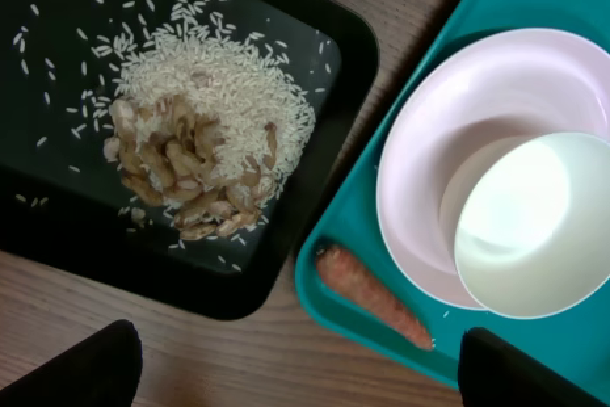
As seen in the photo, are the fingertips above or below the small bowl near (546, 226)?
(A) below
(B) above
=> (A) below
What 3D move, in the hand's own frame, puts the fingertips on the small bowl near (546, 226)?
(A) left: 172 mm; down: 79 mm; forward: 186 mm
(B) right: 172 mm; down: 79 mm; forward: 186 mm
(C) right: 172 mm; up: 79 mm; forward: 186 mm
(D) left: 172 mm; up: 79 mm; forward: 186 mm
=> (B) right: 172 mm; down: 79 mm; forward: 186 mm
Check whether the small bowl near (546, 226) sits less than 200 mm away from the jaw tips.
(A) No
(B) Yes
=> (A) No
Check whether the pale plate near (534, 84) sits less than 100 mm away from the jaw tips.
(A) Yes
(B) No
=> (B) No
